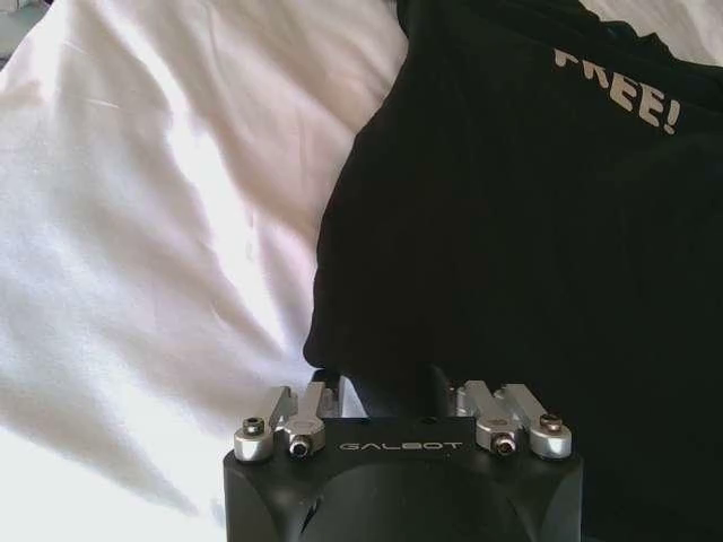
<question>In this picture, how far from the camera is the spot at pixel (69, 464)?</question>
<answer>165 mm.</answer>
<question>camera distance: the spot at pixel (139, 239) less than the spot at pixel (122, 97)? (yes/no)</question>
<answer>Yes.</answer>
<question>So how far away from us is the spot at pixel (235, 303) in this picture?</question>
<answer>211 mm.</answer>
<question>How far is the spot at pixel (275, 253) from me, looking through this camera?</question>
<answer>227 mm.</answer>
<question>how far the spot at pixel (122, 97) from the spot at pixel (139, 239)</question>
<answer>88 mm.</answer>
